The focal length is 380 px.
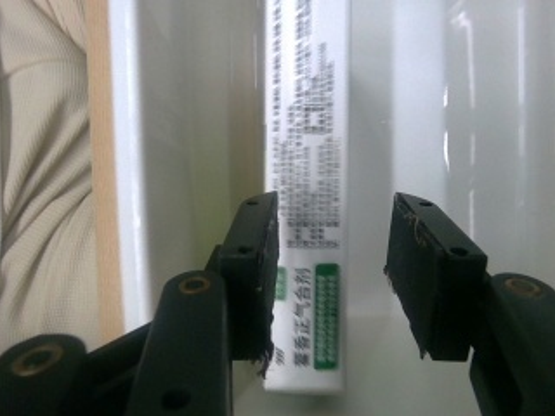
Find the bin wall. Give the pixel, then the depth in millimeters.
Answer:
[538, 174], 200 millimeters

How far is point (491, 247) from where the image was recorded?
20.5cm

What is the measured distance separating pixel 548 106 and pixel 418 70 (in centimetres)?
7.4

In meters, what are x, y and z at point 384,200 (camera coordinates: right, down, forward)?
(0.061, -0.004, 0.210)

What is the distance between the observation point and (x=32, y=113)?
266 millimetres

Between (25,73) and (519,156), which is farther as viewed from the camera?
(25,73)

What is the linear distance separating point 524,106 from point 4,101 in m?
0.334

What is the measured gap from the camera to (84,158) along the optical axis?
280 mm

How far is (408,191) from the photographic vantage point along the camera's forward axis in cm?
20.9

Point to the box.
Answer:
(307, 130)

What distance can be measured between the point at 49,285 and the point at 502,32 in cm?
32.5

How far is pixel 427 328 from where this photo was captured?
0.261ft

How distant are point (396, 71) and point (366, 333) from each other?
14.9 centimetres

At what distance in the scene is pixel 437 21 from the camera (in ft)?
0.664

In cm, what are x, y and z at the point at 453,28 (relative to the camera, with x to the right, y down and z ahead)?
(9.7, -9.9, 20.1)

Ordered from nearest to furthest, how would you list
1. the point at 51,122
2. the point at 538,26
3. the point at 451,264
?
the point at 451,264
the point at 538,26
the point at 51,122

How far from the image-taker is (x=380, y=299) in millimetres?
213

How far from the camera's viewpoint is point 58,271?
266 millimetres

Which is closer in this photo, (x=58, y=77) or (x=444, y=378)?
(x=444, y=378)
